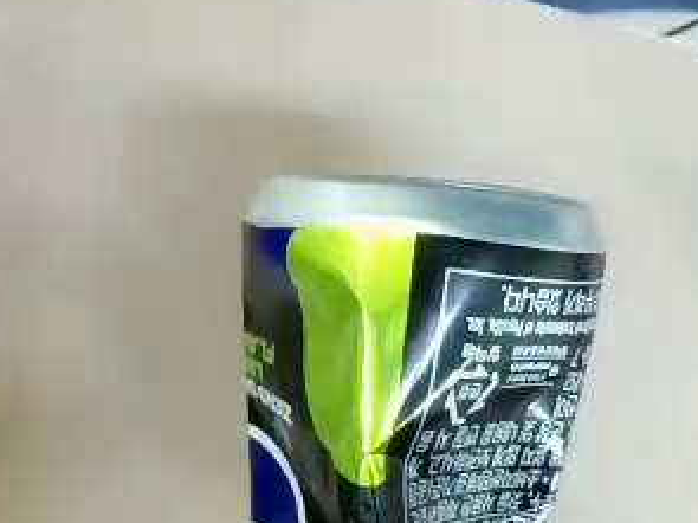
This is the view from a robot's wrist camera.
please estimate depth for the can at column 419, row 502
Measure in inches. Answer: The depth is 4.0in.
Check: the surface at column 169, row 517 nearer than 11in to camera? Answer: Yes.
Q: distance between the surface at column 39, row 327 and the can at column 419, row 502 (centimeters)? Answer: Estimated: 11.1cm.
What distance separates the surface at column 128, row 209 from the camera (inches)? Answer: Around 7.1in.
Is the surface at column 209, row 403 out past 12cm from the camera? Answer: Yes.
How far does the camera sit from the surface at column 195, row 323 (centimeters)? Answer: Around 18.6cm.
